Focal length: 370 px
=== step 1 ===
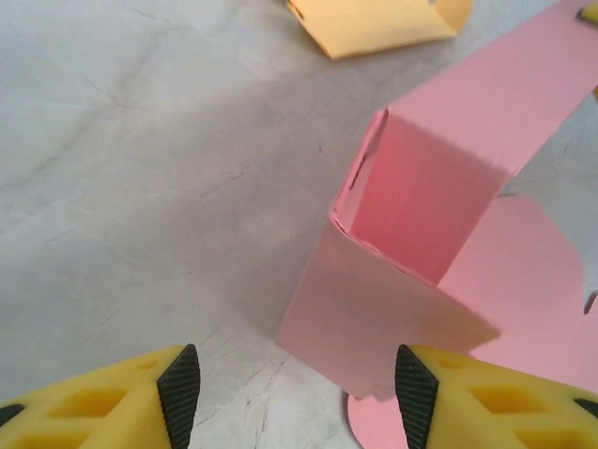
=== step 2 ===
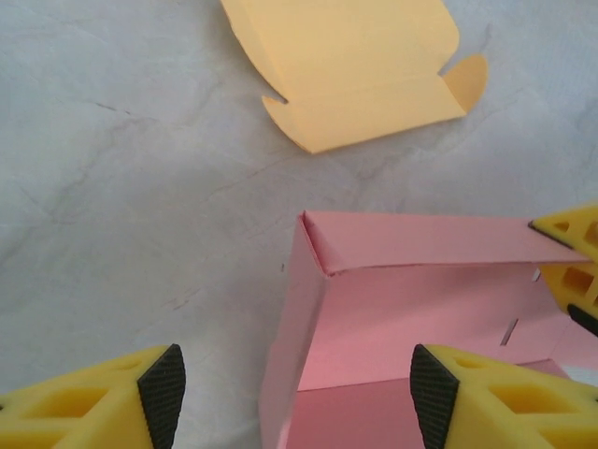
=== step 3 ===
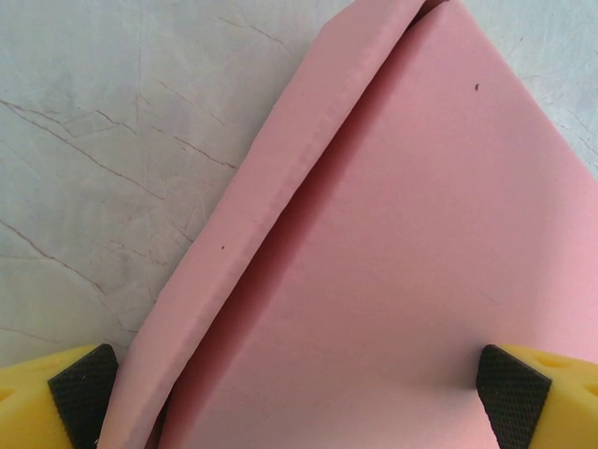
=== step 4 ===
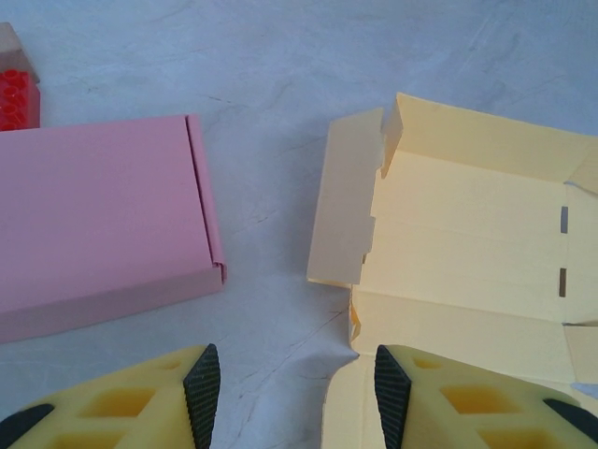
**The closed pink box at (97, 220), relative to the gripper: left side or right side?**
Left

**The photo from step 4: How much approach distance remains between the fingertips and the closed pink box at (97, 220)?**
Around 4.0in

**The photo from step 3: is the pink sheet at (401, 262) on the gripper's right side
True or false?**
True

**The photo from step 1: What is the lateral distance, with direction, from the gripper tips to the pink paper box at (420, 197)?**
Right: 1.4in

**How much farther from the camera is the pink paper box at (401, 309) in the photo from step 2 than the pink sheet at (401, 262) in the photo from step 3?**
3.7in

